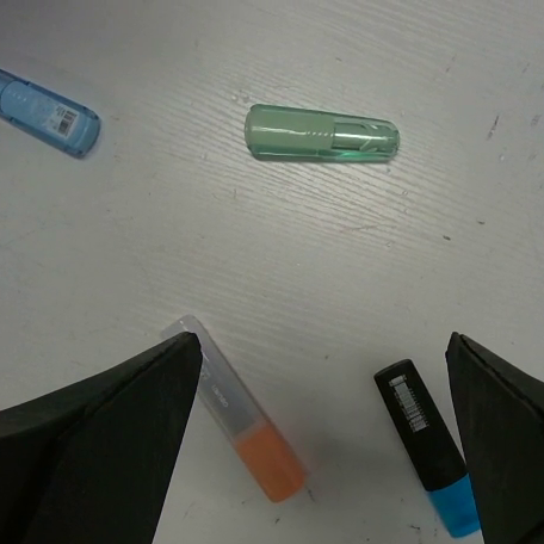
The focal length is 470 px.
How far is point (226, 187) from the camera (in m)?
0.269
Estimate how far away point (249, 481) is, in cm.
27.9
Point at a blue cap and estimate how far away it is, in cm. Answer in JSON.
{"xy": [452, 501], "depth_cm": 26.4}
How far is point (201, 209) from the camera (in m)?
0.269
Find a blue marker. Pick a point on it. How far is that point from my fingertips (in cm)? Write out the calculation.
Where the fingertips would meet: pixel (322, 345), depth ~ 14.9 cm
Blue marker: pixel (57, 119), depth ~ 25.3 cm
Forward = object depth - fingertip depth = 25.3 - 14.9 = 10.4 cm
Right of the fingertips ~ -15.0 cm
Down from the fingertips ~ -11.2 cm
Total distance = sqrt(forward**2 + right**2 + down**2) = sqrt(10.4**2 + (-15.0)**2 + (-11.2)**2) = 21.4 cm
